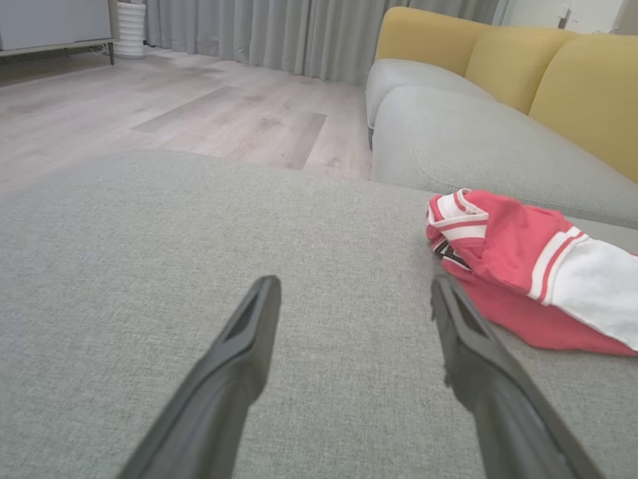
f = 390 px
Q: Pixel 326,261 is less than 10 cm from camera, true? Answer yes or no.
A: No
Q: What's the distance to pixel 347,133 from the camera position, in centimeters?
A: About 211.2 cm from the camera.
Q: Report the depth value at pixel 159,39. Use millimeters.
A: Pixel 159,39 sits about 3673 mm away.
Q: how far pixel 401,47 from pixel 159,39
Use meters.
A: My estimate is 2.309 m.
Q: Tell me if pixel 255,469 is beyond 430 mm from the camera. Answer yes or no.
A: No
